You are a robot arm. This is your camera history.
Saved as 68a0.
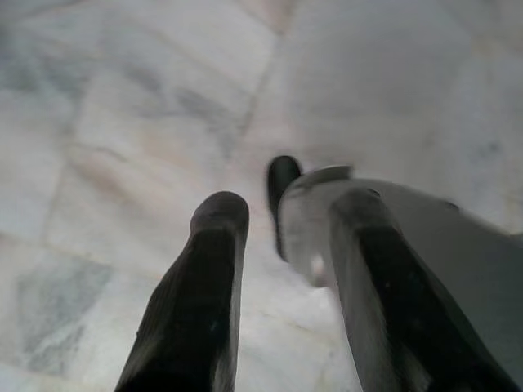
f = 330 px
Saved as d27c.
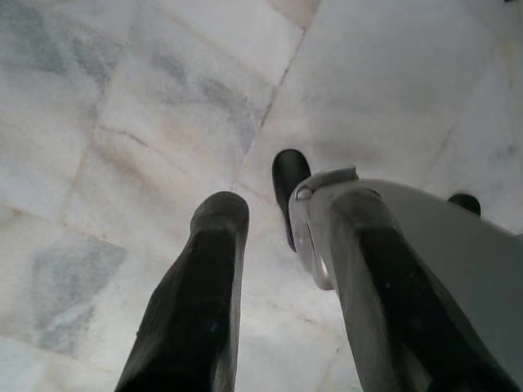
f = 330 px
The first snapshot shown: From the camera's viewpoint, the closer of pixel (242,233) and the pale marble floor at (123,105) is pixel (242,233).
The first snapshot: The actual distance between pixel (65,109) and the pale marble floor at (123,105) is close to 9.7 cm.
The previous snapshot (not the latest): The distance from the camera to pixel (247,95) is 55.8 cm.
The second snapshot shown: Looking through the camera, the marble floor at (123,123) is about 57.3 cm away.
